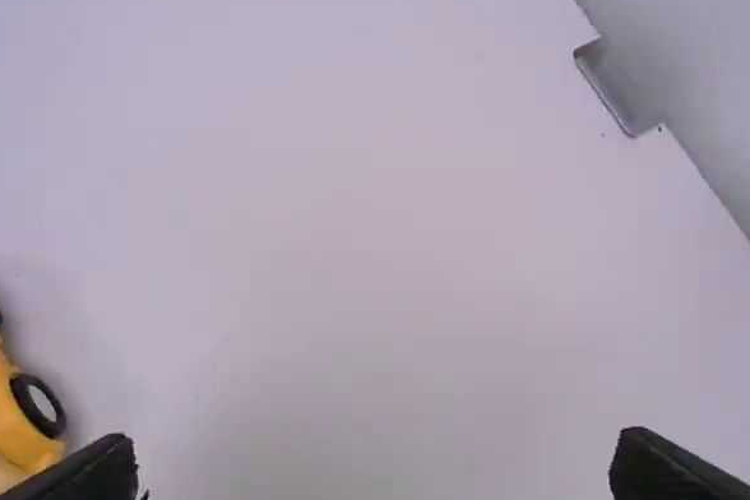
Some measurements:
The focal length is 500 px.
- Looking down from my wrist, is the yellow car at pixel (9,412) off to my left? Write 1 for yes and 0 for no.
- 1
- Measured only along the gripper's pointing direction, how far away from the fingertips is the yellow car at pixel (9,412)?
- 0.059 meters
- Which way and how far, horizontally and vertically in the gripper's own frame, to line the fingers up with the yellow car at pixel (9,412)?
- left: 0.124 meters, then down: 0.041 meters
